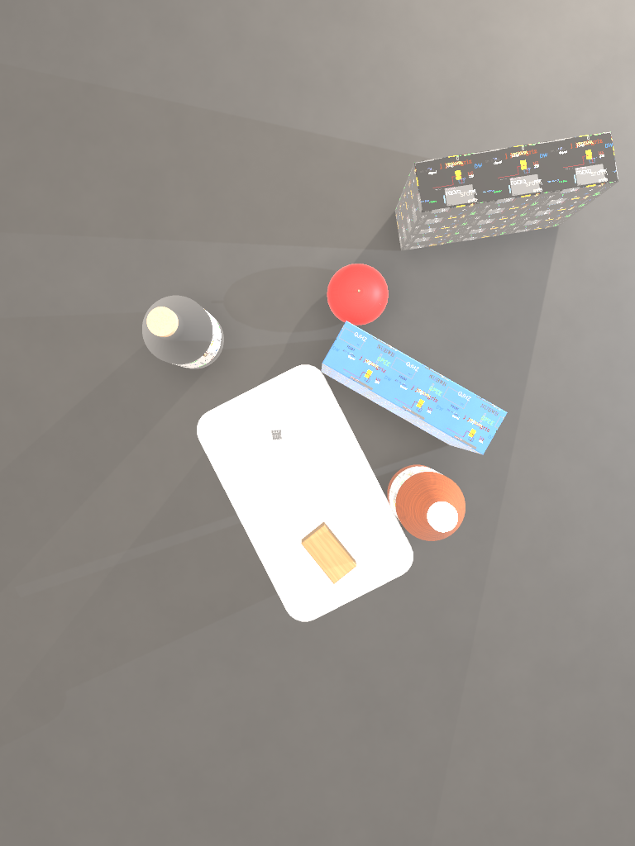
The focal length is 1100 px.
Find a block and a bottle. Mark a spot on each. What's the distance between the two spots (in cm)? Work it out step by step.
Block: pixel (328, 553), depth ≈ 121.7 cm
Bottle: pixel (182, 333), depth ≈ 117.8 cm
Gap in the image plane ≈ 28.6 cm
Depth gap = 121.7 - 117.8 = 3.9 cm
Straight-line distance = √(gap in the image plane² + depth gap²) = √(28.6² + 3.9²) = 28.9 cm
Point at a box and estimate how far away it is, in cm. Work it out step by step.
Position in the image: (412, 390)
Edge pixels: (333, 345), (492, 436)
Span in the image = √((492 - 333)² + (436 - 345)²) = 183 px
Actual span ≈ 18.8 cm
Distance from the camera = focal length · actual span / span in the image = 1100 · 18.8 / 183 = 113.0 cm
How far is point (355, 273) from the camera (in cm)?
135.2
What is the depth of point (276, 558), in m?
1.256
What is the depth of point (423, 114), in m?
1.414
